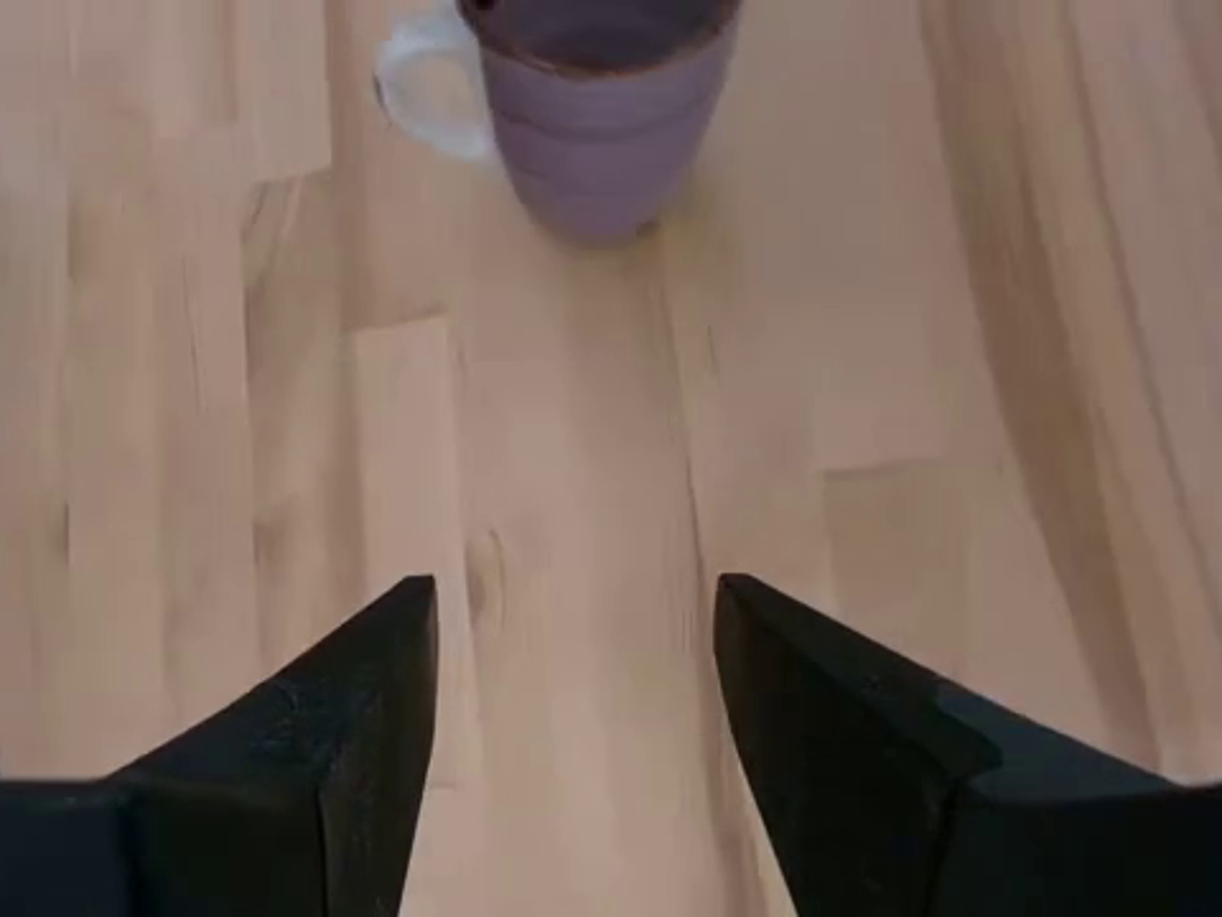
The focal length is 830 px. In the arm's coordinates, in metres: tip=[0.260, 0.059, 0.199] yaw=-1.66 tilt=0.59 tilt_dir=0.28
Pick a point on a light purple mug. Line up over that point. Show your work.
Light purple mug: at (596, 72)
Going straight down, the gripper lands at: (669, 615)
Offset right in the picture ≈ -0.008 m
Offset up in the picture ≈ 0.148 m
Picture right, in the arm's axes = (cos(yaw), sin(yaw)) = (cos(-1.66), sin(-1.66)) = (-0.089, -0.996)
Picture up, in the arm's axes = (-sin(yaw), cos(yaw)) = (0.996, -0.089)
Move = offset right × picture right + offset up × picture up = -0.008 × (-0.089, -0.996) + 0.148 × (0.996, -0.089) = (0.148, -0.005) m
New position = tip + move = (0.260, 0.059) + (0.148, -0.005) = (0.408, 0.054) m
Length of the move = √(0.148² + (-0.005)²) = 0.148 m
Lined up already (within 0.02 m)? 0.148 ≥ 0.02, so no
